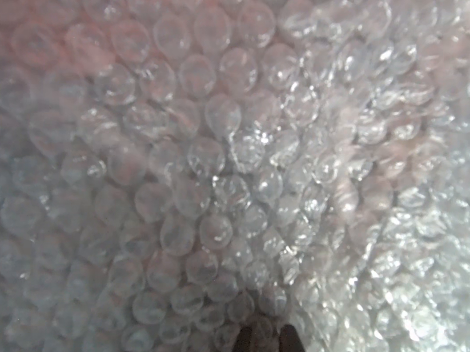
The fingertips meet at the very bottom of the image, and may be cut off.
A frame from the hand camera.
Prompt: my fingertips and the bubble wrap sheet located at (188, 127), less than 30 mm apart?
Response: No.

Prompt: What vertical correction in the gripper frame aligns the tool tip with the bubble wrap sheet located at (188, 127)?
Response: Up 59 mm.

